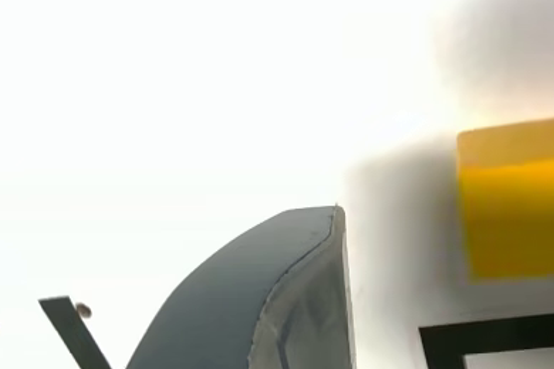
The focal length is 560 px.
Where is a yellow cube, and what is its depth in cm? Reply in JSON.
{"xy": [527, 173], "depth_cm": 16.8}
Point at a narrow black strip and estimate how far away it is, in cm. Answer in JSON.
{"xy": [60, 311], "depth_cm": 28.8}
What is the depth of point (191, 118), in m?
0.219
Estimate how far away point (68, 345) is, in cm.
30.0
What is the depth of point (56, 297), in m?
0.283
